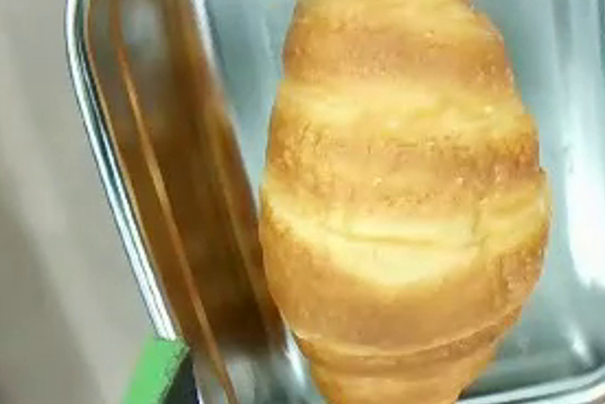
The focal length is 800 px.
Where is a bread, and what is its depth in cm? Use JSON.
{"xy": [404, 185], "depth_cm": 16.0}
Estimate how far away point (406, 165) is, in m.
0.160
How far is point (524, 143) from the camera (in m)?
0.174
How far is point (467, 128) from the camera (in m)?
0.163
